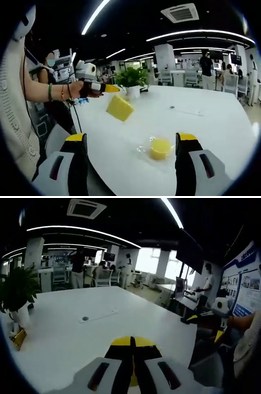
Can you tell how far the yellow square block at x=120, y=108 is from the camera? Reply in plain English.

Roughly 30.4 cm.

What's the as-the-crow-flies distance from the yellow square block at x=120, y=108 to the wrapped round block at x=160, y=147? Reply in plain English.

Straight line: 20.8 cm.

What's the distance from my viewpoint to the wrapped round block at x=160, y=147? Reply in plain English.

The camera is 25.7 cm from the wrapped round block at x=160, y=147.

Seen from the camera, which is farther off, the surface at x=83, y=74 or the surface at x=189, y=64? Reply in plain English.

The surface at x=189, y=64 is further away.

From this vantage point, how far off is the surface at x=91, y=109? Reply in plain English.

Somewhere near 82.0 cm.

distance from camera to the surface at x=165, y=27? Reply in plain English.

About 244.3 cm.

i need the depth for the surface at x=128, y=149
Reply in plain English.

It's roughly 31.8 cm from the lens.

